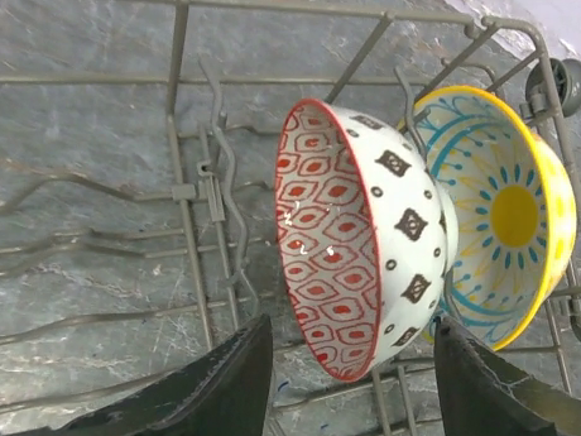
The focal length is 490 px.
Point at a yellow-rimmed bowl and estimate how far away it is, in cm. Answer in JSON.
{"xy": [505, 181], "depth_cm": 25.3}
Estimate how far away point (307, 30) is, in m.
0.295
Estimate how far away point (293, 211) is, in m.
0.256
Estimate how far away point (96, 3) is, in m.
0.250
